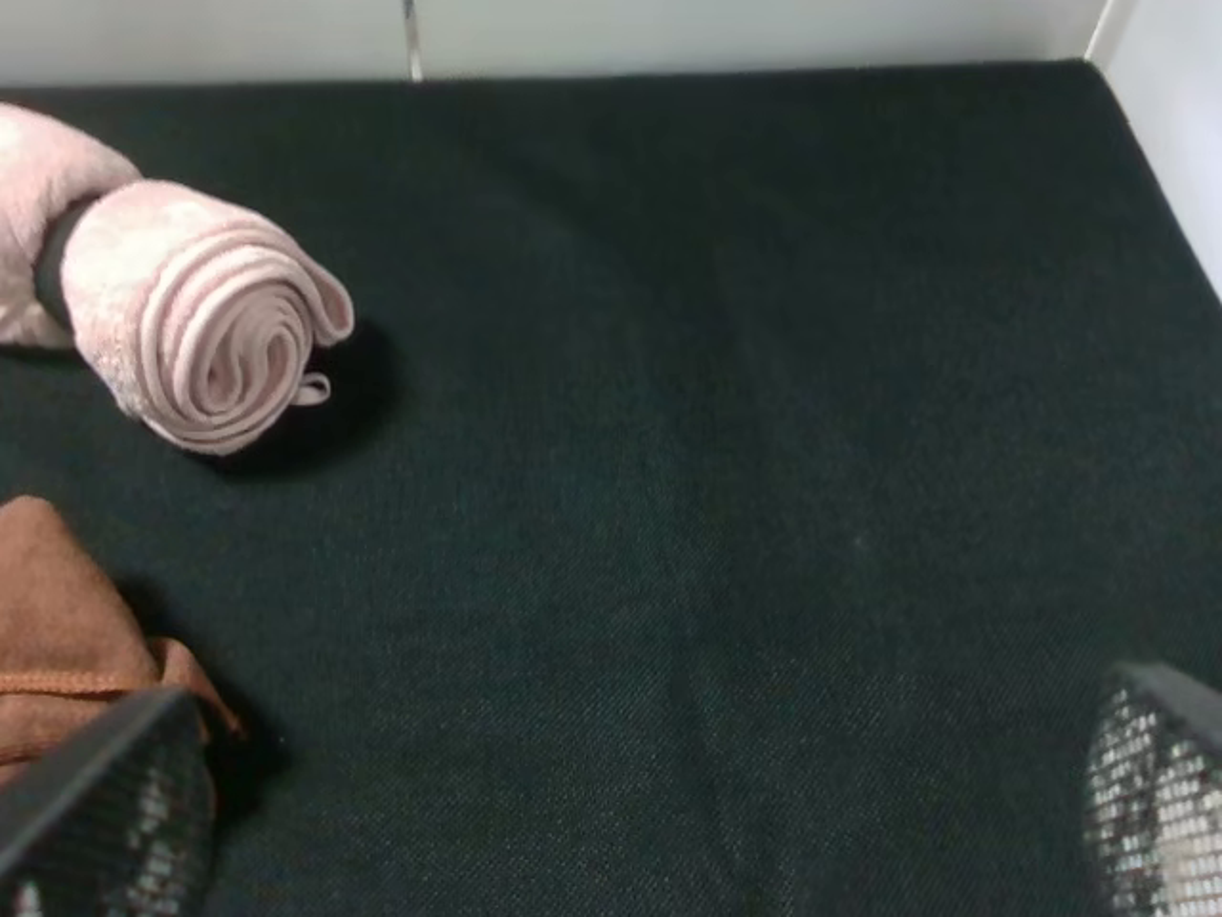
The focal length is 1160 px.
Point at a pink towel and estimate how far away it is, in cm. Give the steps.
Position in the image: (201, 310)
Endpoints: (105, 382), (192, 191)
Apparent size = √((192 − 105)² + (382 − 191)²) = 210 px
Physical size ≈ 8.1 cm
Depth = focal length × physical size / apparent size = 1160 × 8.1 / 210 = 44.7 cm
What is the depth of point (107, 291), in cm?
41.4
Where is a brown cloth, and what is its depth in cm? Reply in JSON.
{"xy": [73, 648], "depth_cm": 35.3}
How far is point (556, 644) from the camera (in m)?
0.421
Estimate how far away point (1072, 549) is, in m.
0.458
